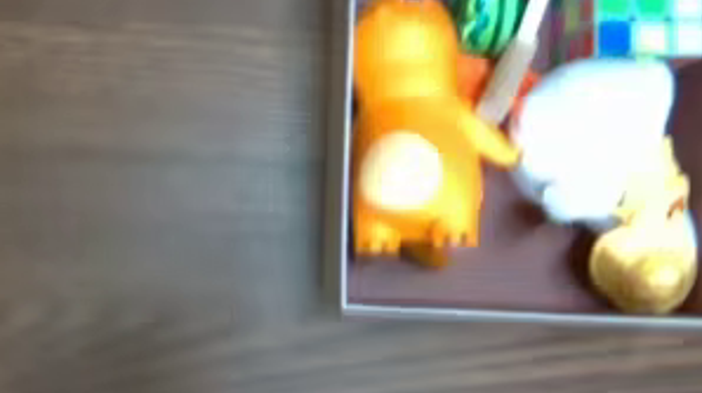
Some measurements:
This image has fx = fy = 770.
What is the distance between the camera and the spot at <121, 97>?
About 42.8 cm.
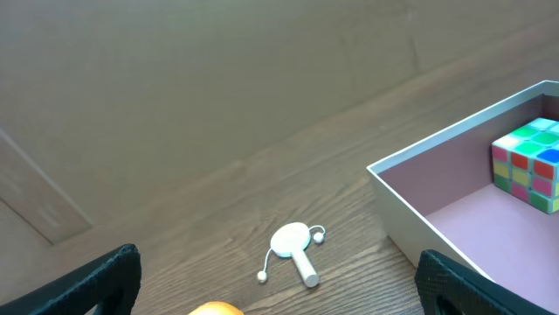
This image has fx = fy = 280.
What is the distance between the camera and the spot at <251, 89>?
About 56.3 cm.
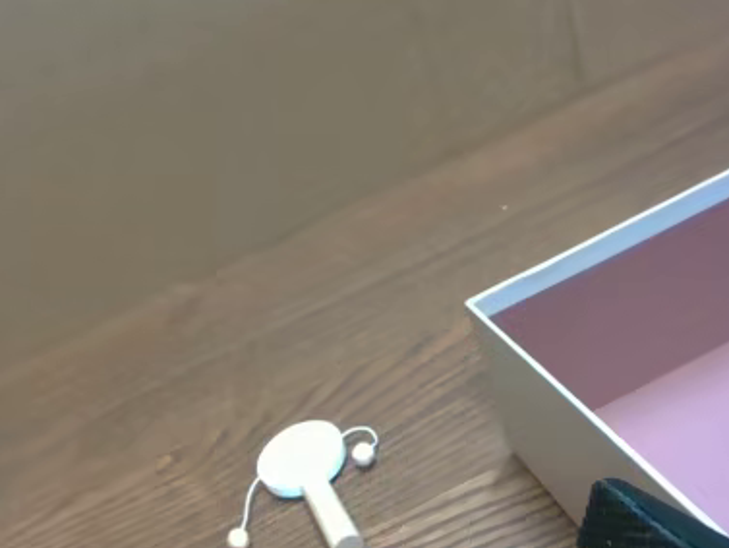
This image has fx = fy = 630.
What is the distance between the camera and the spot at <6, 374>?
About 56.4 cm.
